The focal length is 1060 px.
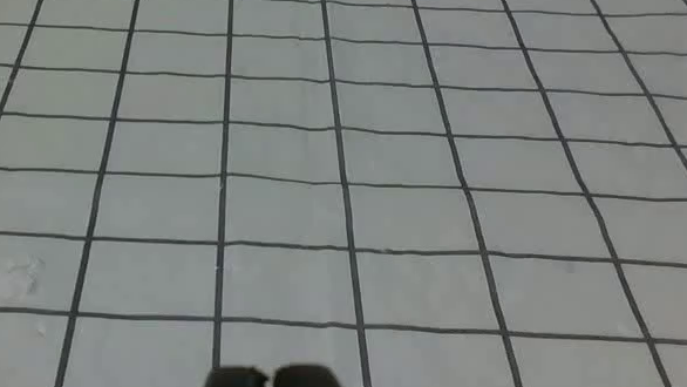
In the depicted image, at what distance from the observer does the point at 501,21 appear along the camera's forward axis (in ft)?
1.764

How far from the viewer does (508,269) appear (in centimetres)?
38.8

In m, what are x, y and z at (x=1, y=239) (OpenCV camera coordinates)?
(-0.120, 0.017, 0.364)

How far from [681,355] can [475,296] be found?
0.219ft

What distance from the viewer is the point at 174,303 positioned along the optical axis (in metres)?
0.350

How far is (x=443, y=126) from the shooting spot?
458mm

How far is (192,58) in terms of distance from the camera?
18.83 inches

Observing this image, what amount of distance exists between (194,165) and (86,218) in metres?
0.052

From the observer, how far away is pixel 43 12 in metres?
0.495

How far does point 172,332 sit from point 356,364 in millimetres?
59

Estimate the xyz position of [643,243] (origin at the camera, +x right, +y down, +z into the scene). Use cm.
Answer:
(11.0, 1.8, 41.1)

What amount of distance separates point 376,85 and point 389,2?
0.257 feet

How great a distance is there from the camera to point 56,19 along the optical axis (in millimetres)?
491

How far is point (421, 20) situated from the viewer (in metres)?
0.530

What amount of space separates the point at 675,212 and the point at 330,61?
16.1 cm

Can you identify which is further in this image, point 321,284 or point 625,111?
point 625,111

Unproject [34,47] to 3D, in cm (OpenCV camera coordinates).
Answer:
(-14.0, -6.6, 46.9)

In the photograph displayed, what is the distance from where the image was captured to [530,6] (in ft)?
1.820

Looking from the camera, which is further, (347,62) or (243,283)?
(347,62)

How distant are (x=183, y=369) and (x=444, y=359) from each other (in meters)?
0.083
